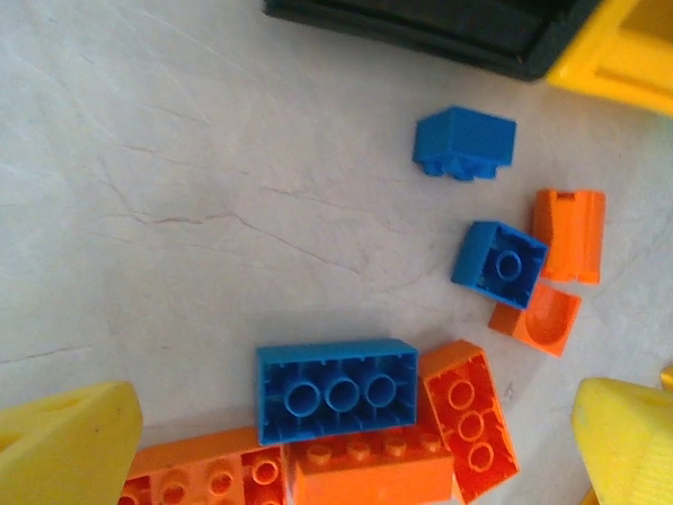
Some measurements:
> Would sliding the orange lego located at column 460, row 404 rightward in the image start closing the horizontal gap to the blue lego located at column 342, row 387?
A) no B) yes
A) no
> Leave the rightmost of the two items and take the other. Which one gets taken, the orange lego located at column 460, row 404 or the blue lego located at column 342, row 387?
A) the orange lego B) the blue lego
B) the blue lego
